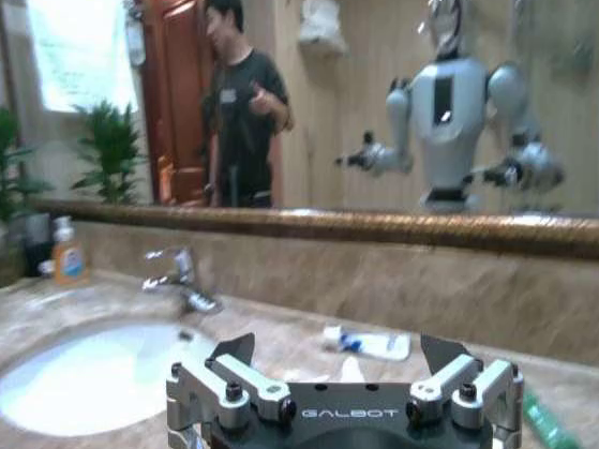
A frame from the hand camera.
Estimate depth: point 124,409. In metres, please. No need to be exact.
0.56 m
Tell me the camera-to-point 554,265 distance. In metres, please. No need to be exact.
0.52 m
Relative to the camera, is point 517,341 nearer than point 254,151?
yes
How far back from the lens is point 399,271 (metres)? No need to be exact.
0.66 m
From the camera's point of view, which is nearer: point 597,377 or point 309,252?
point 597,377
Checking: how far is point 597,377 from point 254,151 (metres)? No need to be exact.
1.59 m
